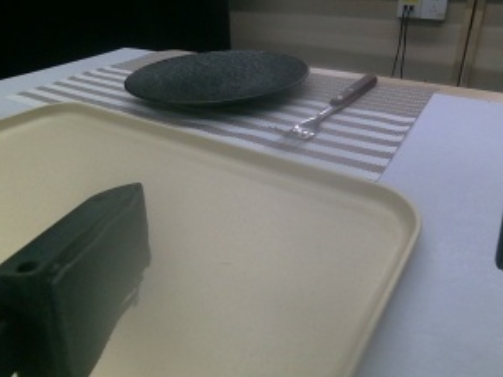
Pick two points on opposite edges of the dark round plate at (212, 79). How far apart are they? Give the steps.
Real size ≈ 19.9 cm
Edges: (125, 83), (307, 73)
Size in the image = √((307 − 125)² + (83 − 73)²) = 182 px
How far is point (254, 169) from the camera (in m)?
0.268
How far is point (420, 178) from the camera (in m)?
0.260
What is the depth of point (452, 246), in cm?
20.0
